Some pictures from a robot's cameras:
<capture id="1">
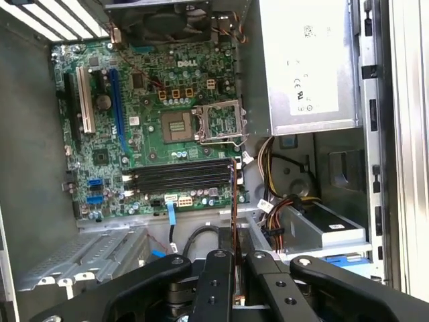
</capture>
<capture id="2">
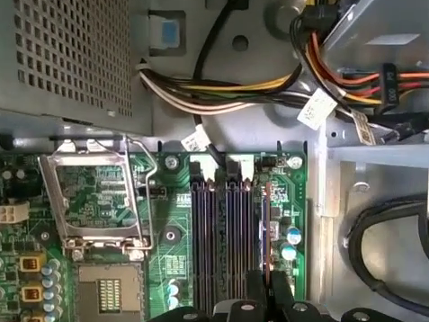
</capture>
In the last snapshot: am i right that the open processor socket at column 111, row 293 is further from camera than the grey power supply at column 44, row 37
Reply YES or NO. YES
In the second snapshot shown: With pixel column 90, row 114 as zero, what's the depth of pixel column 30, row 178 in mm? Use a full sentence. Compared with pixel column 90, row 114, pixel column 30, row 178 is farther from the lens by 83 mm.
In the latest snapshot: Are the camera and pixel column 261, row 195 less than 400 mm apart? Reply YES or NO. YES
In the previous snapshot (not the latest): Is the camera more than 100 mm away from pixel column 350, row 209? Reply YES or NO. YES
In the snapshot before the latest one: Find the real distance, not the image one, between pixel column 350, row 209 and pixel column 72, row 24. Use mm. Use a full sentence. The distance from pixel column 350, row 209 to pixel column 72, row 24 is 377 mm.
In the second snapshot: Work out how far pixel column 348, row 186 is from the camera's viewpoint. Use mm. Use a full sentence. By my estimate, pixel column 348, row 186 is 218 mm from the camera.
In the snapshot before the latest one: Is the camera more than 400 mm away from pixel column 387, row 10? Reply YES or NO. NO
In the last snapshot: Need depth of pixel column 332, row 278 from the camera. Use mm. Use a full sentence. Along the camera's viewing axis, pixel column 332, row 278 is 222 mm out.
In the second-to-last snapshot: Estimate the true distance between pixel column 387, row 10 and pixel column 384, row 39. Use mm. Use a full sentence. Going straight from pixel column 387, row 10 to pixel column 384, row 39 covers 22 mm.
